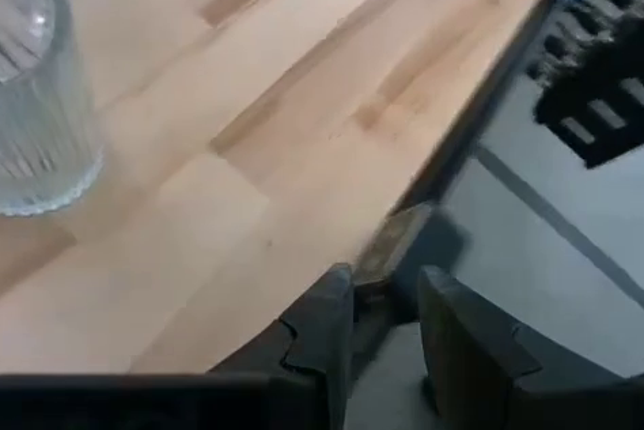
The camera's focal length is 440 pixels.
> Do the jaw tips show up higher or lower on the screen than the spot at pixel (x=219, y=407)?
higher
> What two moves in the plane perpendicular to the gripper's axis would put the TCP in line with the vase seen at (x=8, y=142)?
left 114 mm, up 30 mm
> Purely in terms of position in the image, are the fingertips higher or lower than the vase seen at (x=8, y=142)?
lower
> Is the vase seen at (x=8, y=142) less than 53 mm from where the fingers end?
no
